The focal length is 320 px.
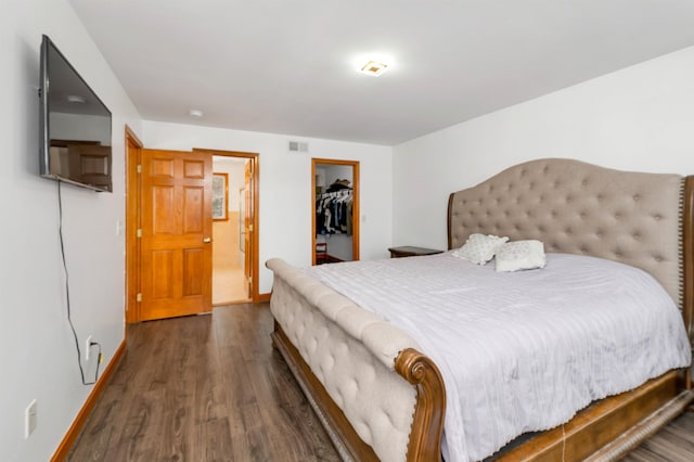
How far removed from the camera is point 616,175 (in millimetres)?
2389

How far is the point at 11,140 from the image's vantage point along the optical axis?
1.19 metres

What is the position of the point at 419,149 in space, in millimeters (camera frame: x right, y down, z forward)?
(1040, -1181, 4566)

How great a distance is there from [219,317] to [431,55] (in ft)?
11.2

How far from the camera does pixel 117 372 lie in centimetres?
240

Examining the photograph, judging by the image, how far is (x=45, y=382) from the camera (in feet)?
4.66

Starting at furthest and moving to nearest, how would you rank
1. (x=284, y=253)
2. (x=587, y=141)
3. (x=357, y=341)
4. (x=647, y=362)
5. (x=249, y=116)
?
(x=284, y=253) → (x=249, y=116) → (x=587, y=141) → (x=647, y=362) → (x=357, y=341)

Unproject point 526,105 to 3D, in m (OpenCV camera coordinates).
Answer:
(1.75, -1.22, 3.09)

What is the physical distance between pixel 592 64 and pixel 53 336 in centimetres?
375

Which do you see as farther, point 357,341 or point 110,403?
point 110,403

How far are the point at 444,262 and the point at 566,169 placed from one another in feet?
4.24

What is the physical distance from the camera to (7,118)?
117 cm

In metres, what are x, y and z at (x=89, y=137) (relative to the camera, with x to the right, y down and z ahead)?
(-1.40, -0.51, 1.72)

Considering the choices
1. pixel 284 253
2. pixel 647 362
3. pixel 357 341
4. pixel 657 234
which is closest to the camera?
pixel 357 341

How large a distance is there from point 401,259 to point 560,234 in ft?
4.51

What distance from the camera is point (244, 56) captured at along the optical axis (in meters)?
2.26

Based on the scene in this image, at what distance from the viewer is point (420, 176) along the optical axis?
454 centimetres

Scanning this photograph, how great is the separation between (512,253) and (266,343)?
2295 millimetres

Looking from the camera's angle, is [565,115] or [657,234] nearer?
[657,234]

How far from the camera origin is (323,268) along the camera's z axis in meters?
2.63

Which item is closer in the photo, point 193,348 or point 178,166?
point 193,348

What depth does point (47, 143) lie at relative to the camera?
1286 millimetres

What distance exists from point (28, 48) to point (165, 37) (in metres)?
0.85
